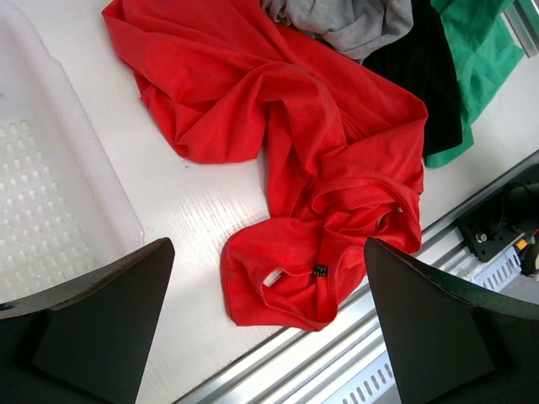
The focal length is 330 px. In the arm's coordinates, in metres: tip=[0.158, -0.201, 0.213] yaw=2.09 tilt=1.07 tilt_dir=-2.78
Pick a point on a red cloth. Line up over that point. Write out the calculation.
Red cloth: at (337, 168)
Where the gripper would land: (214, 254)
Offset right in the image ≈ 0.118 m
Offset up in the image ≈ 0.088 m
Image right, in the arm's axes = (cos(yaw), sin(yaw)) = (cos(2.09), sin(2.09)) = (-0.496, 0.868)
Image up, in the arm's axes = (-sin(yaw), cos(yaw)) = (-0.868, -0.496)
Move = offset right · image right + offset up · image up = 0.118 · (-0.496, 0.868) + 0.088 · (-0.868, -0.496) = (-0.135, 0.059) m
New position = tip + move = (0.158, -0.201) + (-0.135, 0.059) = (0.023, -0.142) m
Distance to move = √((-0.135)² + 0.059²) = 0.147 m
Lined up before moving (within 0.02 m)? 0.147 ≥ 0.02, so no
